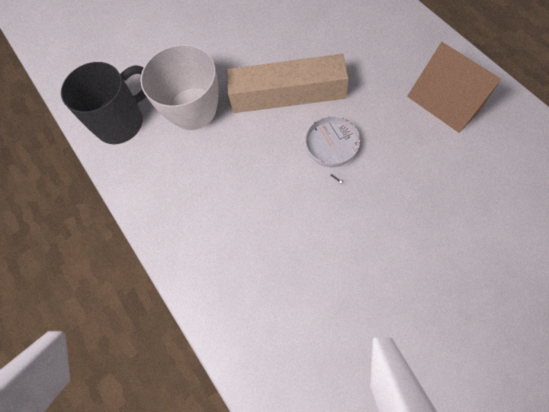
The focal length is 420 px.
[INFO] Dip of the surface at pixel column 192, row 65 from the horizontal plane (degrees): 81
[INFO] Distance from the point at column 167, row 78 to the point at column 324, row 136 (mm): 213
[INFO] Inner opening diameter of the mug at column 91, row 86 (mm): 68
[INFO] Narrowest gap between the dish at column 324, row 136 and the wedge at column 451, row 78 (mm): 86
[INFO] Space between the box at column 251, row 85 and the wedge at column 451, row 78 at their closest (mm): 77
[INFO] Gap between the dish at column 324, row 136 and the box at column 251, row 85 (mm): 31
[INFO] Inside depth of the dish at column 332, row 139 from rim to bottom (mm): 11
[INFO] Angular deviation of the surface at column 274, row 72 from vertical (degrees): 90
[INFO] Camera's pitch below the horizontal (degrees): 68
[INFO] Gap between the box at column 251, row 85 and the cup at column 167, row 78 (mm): 11
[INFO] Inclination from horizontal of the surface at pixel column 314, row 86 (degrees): 88
